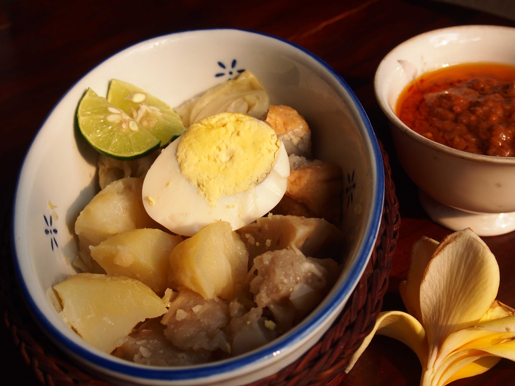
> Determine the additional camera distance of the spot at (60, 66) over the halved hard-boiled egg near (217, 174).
12.5 centimetres
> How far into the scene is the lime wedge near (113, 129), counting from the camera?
24.4 centimetres
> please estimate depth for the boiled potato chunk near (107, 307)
18.3 centimetres
